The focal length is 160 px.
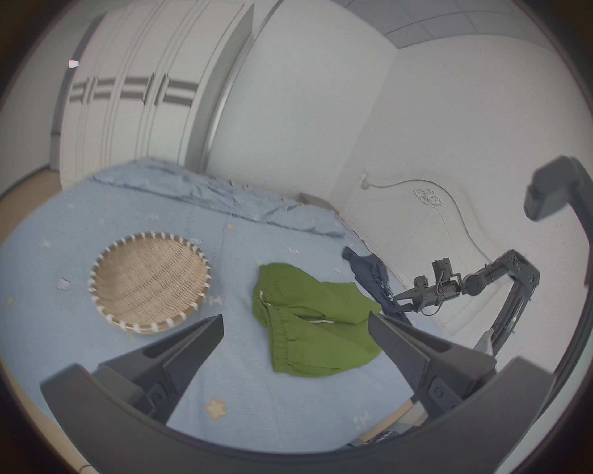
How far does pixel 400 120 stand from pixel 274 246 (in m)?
1.584

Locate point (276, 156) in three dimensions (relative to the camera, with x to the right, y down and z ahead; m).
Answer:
(-0.218, -0.891, 1.647)

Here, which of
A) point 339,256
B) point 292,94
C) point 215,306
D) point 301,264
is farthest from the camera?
point 292,94

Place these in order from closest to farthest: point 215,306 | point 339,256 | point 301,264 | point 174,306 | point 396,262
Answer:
point 174,306, point 215,306, point 301,264, point 339,256, point 396,262

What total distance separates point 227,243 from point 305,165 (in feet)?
5.028

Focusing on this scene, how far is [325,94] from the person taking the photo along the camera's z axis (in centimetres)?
138.1

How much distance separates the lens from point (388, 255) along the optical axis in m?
1.072

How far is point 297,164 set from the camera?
1751mm

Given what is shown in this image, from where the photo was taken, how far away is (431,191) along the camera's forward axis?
0.823 metres

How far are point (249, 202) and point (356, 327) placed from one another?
76.8 cm

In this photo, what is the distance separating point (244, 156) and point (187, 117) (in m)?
0.752

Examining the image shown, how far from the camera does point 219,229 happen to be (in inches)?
24.46

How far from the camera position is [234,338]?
0.992 ft

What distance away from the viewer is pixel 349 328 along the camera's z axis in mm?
447

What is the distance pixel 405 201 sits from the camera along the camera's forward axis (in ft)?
3.284

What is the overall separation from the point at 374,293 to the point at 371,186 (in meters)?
1.025

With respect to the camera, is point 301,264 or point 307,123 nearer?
point 301,264

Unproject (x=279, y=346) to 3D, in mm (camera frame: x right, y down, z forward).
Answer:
(-36, 232, 301)

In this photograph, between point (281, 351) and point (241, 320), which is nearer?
point (281, 351)

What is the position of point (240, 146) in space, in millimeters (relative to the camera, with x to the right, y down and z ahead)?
(-591, -960, 1494)

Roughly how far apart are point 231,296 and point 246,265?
0.142m

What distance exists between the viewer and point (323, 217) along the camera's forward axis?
44.11 inches
